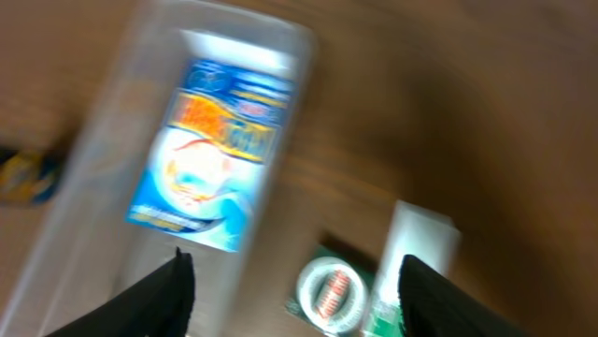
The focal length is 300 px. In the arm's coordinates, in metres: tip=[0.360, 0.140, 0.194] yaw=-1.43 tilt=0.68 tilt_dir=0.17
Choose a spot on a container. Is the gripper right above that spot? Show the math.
Container: pixel (96, 253)
Spot straight below the gripper: (301, 257)
Gap right in the picture ≈ -0.202 m
Gap up in the picture ≈ 0.000 m
Picture right, in the arm's axes = (cos(yaw), sin(yaw)) = (cos(-1.43), sin(-1.43)) = (0.140, -0.990)
Picture up, in the arm's axes = (-sin(yaw), cos(yaw)) = (0.990, 0.140)
Move = gap right × picture right + gap up × picture up = -0.202 × (0.140, -0.990) + 0.000 × (0.990, 0.140) = (-0.028, 0.200) m
New position = tip + move = (0.360, 0.140) + (-0.028, 0.200) = (0.332, 0.340) m
Distance to move = √((-0.028)² + 0.200²) = 0.202 m
Lined up (within 0.02 m)? 0.202 ≥ 0.02, so no
